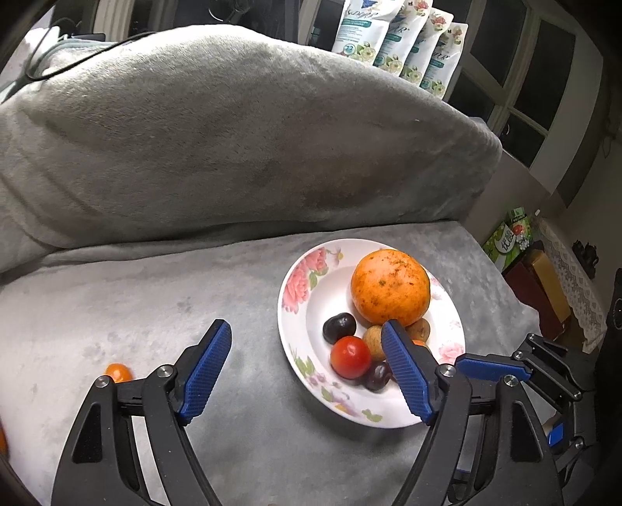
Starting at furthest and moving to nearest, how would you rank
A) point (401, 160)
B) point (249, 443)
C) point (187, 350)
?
point (401, 160) → point (249, 443) → point (187, 350)

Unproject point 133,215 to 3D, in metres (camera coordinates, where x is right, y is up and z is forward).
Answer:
(-0.151, 0.038, 0.166)

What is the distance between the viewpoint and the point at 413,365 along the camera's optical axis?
0.078 meters

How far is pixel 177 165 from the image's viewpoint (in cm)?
15.1

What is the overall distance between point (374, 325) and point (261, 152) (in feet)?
0.581

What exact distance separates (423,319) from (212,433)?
0.652ft

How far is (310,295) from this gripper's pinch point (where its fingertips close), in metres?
0.069

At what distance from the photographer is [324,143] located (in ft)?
0.616

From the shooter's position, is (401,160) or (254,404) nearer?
(254,404)

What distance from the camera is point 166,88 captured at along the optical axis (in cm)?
10.6

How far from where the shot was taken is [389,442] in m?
0.137

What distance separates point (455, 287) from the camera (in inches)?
10.83

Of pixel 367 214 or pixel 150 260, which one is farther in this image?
pixel 367 214

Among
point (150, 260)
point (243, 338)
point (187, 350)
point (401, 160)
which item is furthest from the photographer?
point (401, 160)

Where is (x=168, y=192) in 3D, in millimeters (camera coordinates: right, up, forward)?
(-111, 54, 165)

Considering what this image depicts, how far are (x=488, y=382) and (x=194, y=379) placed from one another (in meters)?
0.111

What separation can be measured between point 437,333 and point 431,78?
0.483 meters

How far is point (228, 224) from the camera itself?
0.225 m

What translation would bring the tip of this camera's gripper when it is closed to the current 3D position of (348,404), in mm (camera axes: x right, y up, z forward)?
(29, -62, 5)

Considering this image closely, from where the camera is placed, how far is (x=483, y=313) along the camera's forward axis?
0.252 metres

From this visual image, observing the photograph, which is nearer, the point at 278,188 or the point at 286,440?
the point at 286,440

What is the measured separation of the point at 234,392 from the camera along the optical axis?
0.481 ft

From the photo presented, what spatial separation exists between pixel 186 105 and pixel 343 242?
0.605 feet

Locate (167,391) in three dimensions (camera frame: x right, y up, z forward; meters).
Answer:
(-0.048, -0.046, 0.063)

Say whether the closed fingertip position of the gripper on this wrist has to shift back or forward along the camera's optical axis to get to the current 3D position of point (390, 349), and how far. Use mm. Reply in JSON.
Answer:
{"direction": "back", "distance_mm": 29}

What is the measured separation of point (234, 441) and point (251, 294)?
12.4 cm

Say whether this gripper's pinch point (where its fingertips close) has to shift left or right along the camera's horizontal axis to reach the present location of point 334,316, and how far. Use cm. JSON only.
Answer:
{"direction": "right", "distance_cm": 2.3}
